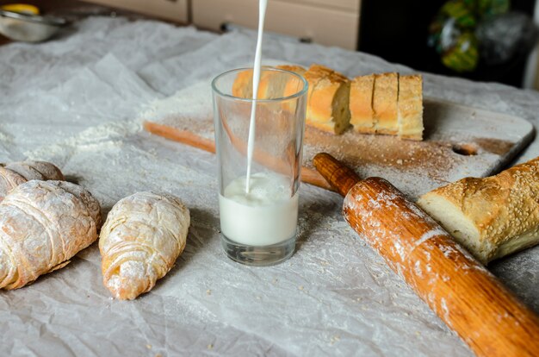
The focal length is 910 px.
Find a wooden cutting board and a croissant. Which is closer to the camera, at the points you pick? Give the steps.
Wooden cutting board: at (371, 154), depth ≈ 76.6 cm
Croissant: at (141, 242), depth ≈ 60.8 cm
Comparison: 60.8 < 76.6
Answer: croissant
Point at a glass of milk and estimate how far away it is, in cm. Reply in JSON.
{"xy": [258, 162], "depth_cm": 63.2}
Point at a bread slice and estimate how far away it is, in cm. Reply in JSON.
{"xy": [327, 99], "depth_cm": 77.9}
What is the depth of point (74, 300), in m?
0.61
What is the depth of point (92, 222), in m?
0.64
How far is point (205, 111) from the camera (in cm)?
83.7
